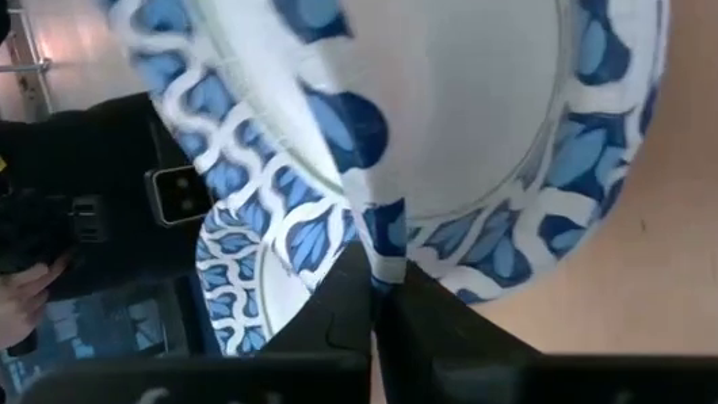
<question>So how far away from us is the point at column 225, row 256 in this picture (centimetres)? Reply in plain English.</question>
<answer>About 32.3 centimeters from the camera.</answer>
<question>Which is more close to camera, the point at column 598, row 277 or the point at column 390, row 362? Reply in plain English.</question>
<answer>The point at column 390, row 362 is closer to the camera.</answer>
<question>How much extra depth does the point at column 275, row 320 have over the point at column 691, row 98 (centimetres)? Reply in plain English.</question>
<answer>Roughly 22.0 centimeters farther from the camera.</answer>
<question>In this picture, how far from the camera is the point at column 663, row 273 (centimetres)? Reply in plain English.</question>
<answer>It's about 13.8 centimeters away.</answer>
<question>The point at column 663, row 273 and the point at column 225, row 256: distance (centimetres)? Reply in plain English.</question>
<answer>The distance is about 26.8 centimeters.</answer>
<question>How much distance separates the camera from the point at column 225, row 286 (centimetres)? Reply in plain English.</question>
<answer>Somewhere near 33.5 centimeters.</answer>
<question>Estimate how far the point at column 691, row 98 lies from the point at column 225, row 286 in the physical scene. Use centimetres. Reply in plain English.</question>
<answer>Roughly 30.4 centimeters.</answer>
